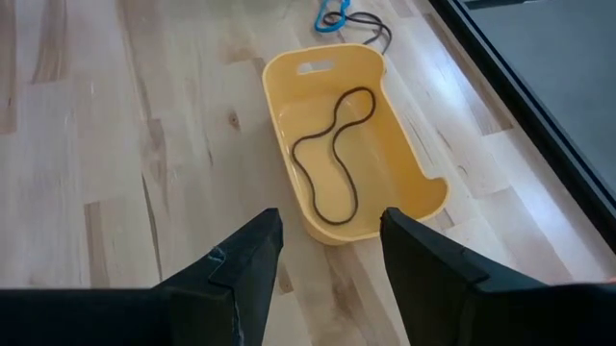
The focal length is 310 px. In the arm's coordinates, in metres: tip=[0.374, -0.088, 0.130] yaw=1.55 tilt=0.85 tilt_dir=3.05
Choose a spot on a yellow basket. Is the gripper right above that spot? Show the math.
Yellow basket: pixel (372, 144)
Spot straight below the gripper: (304, 283)
Error right in the picture ≈ 0.059 m
Error up in the picture ≈ 0.117 m
Picture right, in the arm's axes = (cos(yaw), sin(yaw)) = (cos(1.55), sin(1.55)) = (0.021, 1.000)
Picture up, in the arm's axes = (-sin(yaw), cos(yaw)) = (-1.000, 0.021)
Move = error right * picture right + error up * picture up = 0.059 * (0.021, 1.000) + 0.117 * (-1.000, 0.021) = (-0.116, 0.061) m
Target = tip + move = (0.374, -0.088) + (-0.116, 0.061) = (0.258, -0.027) m
Length of the move = sqrt((-0.116)^2 + 0.061^2) = 0.131 m
Lined up (within 0.02 m)? 0.131 >= 0.02, so no
